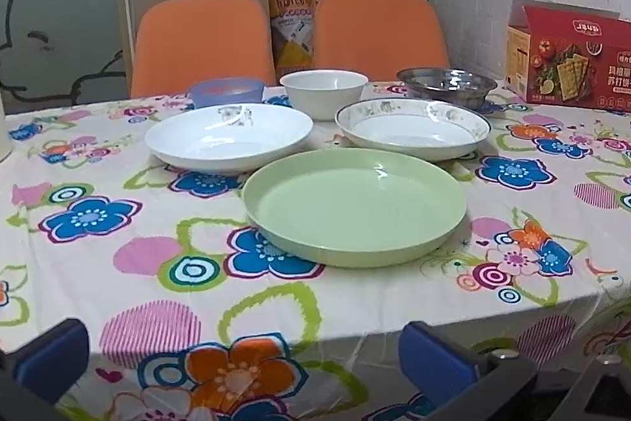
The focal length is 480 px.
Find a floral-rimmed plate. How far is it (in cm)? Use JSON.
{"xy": [414, 128], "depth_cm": 54.7}
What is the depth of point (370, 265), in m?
0.309
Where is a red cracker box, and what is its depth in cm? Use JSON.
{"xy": [574, 57], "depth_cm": 59.5}
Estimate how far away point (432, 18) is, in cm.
115.1
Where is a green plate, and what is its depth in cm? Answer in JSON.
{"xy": [354, 205], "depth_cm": 39.6}
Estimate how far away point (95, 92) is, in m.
1.713
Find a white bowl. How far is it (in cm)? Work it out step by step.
Location: (322, 91)
Edge pixels: (287, 95), (362, 95)
Size in the image = 362 - 287 = 75 px
Actual size: about 9.5 cm
Depth = focal length * actual size / size in the image = 480 * 9.5 / 75 = 60.8 cm
